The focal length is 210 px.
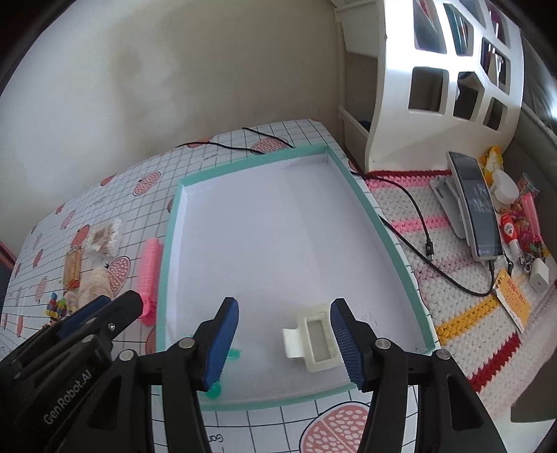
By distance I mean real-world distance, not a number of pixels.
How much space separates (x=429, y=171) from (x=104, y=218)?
615 millimetres

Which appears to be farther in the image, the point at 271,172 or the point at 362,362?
the point at 271,172

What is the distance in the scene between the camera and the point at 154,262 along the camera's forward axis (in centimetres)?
21.8

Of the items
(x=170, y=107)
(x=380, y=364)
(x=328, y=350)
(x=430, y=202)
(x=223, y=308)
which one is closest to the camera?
(x=380, y=364)

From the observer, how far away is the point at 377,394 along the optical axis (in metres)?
0.049

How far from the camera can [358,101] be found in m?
0.432

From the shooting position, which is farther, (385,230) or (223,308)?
(385,230)

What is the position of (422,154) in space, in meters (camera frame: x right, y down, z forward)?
(0.227, -0.149, 0.272)

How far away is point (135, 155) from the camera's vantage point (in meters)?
0.480

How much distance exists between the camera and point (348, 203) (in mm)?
256

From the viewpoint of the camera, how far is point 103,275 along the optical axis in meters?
0.207

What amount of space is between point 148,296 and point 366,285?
223mm

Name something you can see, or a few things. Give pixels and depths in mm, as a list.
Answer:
- stand [448,208]: 248 mm

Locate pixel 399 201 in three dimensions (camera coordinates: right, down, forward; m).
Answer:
(0.166, -0.063, 0.267)

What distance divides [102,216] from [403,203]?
0.556 metres

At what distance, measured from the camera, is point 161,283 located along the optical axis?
0.625 ft

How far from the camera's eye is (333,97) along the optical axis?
0.445 meters

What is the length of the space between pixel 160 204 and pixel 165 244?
13.7 cm
